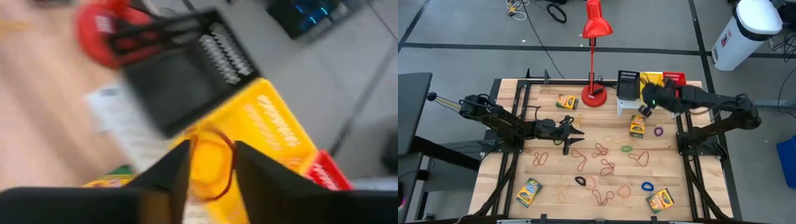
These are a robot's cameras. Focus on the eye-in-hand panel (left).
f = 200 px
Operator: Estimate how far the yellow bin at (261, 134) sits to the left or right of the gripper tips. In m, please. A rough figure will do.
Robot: 0.08 meters right
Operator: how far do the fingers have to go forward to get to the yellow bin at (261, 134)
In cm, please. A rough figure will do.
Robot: 16 centimeters
